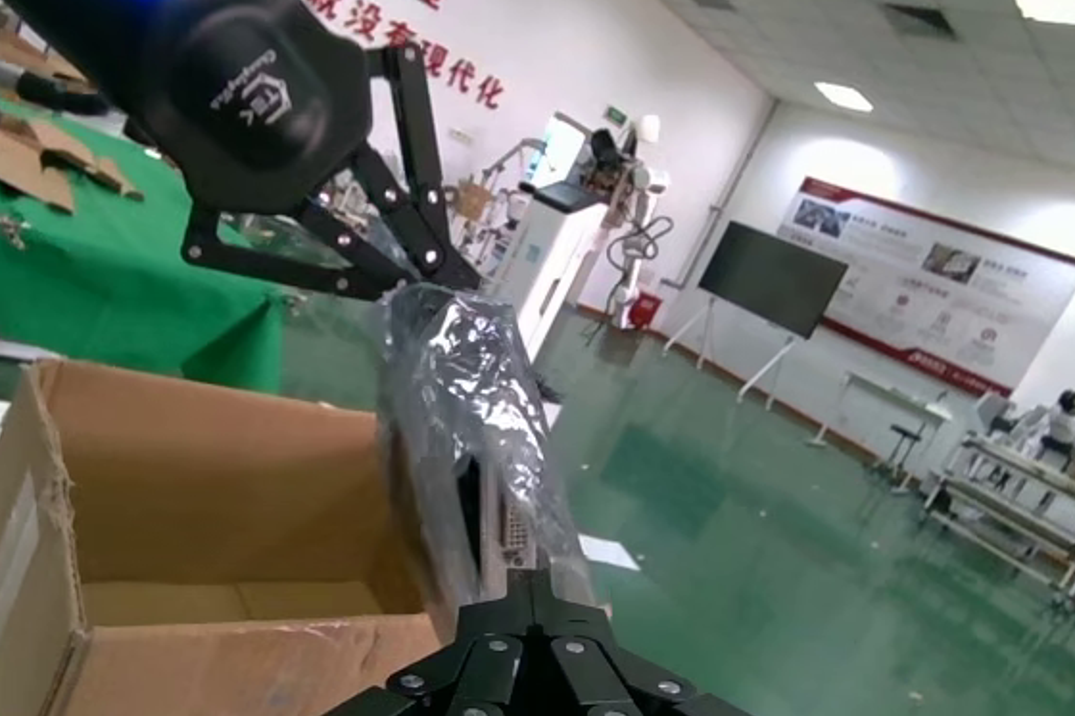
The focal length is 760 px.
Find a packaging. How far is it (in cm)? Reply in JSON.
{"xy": [478, 500], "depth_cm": 19.2}
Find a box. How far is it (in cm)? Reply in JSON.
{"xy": [189, 582], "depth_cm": 57.5}
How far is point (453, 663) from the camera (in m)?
0.117
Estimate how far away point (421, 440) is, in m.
0.203
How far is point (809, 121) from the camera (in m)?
7.296
